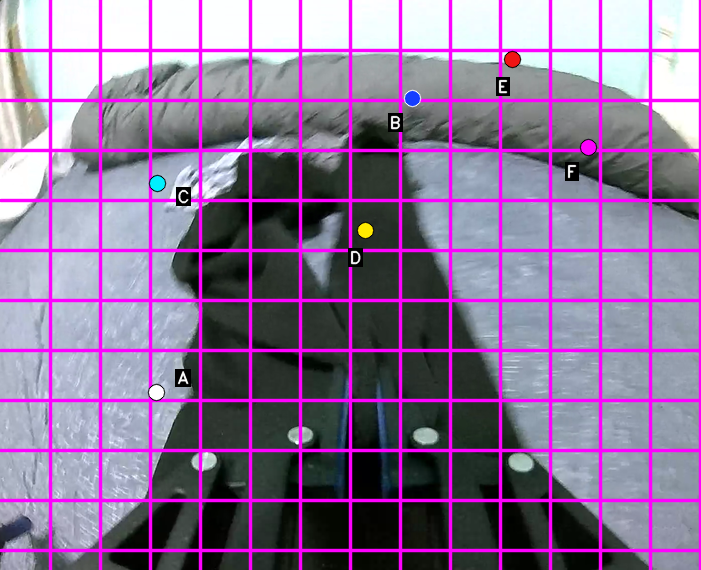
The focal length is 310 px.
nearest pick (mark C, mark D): mark D
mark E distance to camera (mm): 656
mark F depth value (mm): 453
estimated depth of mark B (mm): 527
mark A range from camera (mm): 254
